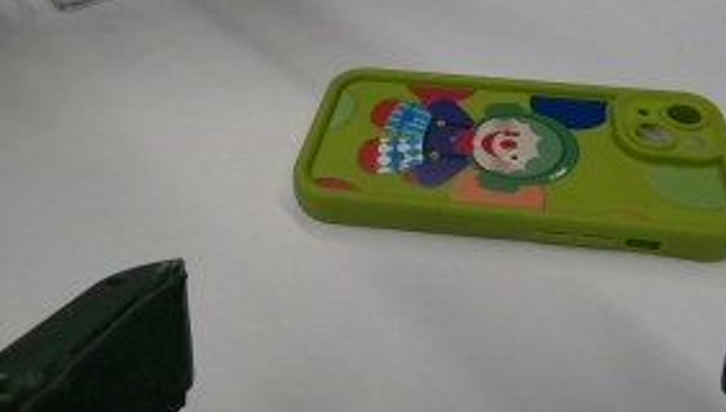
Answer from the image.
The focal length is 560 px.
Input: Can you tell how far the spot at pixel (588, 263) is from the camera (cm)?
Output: Depth: 17.4 cm.
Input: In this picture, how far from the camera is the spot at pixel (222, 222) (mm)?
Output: Maybe 202 mm.
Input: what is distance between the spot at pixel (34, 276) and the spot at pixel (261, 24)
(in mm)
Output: About 166 mm apart.
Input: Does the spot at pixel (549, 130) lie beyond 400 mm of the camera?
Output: no
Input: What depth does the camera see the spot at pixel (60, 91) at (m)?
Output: The depth is 0.270 m.
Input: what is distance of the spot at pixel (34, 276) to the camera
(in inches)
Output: It's 7.6 in away.
